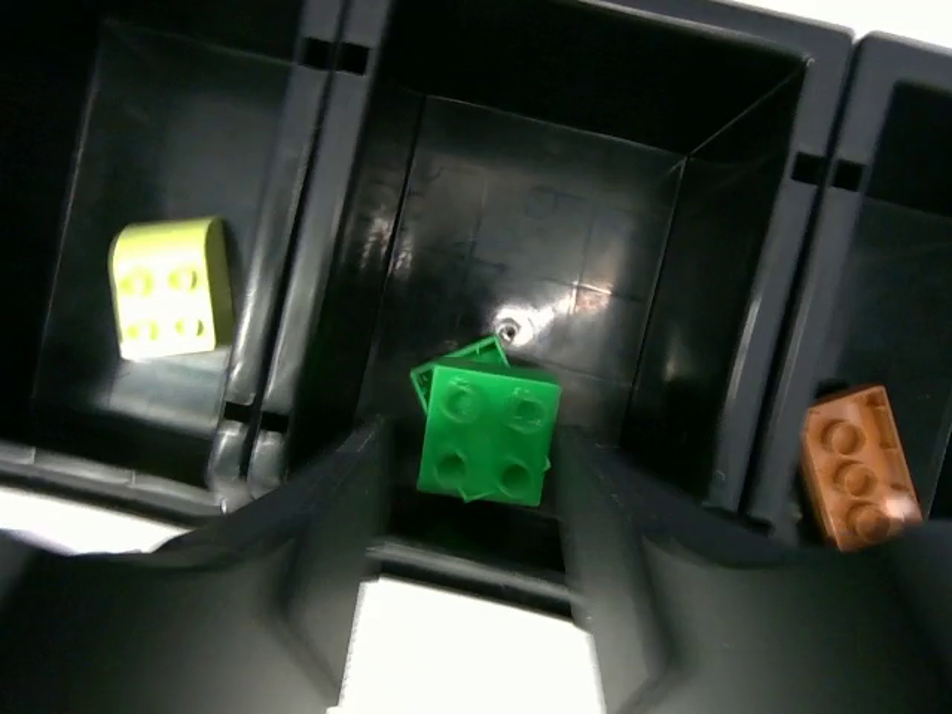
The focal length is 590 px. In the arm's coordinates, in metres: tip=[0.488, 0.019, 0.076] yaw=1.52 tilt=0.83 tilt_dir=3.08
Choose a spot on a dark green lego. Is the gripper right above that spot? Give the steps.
Dark green lego: at (491, 420)
Spot straight below the gripper: (470, 436)
Gap right in the image ≈ 0.005 m
Gap up in the image ≈ 0.004 m
Image right, in the arm's axes = (cos(yaw), sin(yaw)) = (cos(1.52), sin(1.52)) = (0.051, 0.999)
Image up, in the arm's axes = (-sin(yaw), cos(yaw)) = (-0.999, 0.051)
Move = gap right × image right + gap up × image up = 0.005 × (0.051, 0.999) + 0.004 × (-0.999, 0.051) = (-0.004, 0.005) m
New position = tip + move = (0.488, 0.019) + (-0.004, 0.005) = (0.484, 0.024) m
Distance to move = √((-0.004)² + 0.005²) = 0.006 m
Lined up (within 0.02 m)? 0.006 < 0.02, so yes
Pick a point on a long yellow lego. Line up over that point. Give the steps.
Long yellow lego: at (167, 267)
Spot straight below the gripper: (470, 436)
Gap right in the image ≈ -0.103 m
Gap up in the image ≈ 0.050 m
Image right, in the arm's axes = (cos(yaw), sin(yaw)) = (cos(1.52), sin(1.52)) = (0.051, 0.999)
Image up, in the arm's axes = (-sin(yaw), cos(yaw)) = (-0.999, 0.051)
Move = gap right × image right + gap up × image up = -0.103 × (0.051, 0.999) + 0.050 × (-0.999, 0.051) = (-0.055, -0.100) m
New position = tip + move = (0.488, 0.019) + (-0.055, -0.100) = (0.433, -0.081) m
Distance to move = √((-0.055)² + (-0.100)²) = 0.114 m
Already lined up (within 0.02 m)? 0.114 ≥ 0.02, so no
